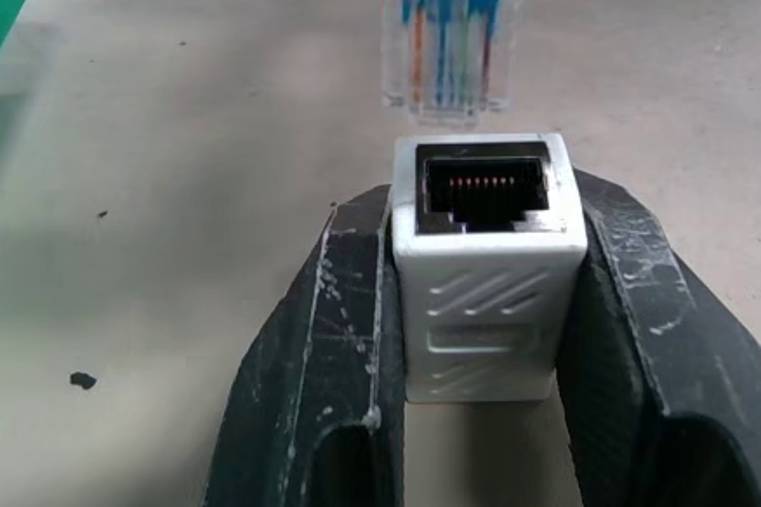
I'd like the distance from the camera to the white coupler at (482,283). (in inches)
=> 3.0 in
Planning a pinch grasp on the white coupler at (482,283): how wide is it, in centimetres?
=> 2.0 cm
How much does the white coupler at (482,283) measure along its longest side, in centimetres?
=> 3.4 cm
